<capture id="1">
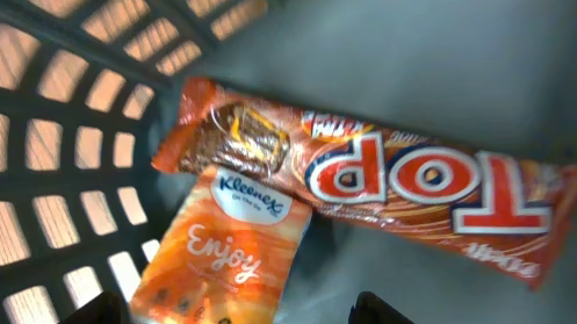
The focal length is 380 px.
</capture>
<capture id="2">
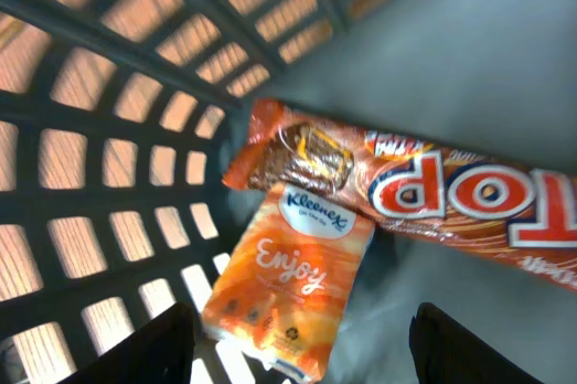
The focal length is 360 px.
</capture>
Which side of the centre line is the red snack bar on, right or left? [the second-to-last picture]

right

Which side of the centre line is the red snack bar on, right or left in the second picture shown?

right

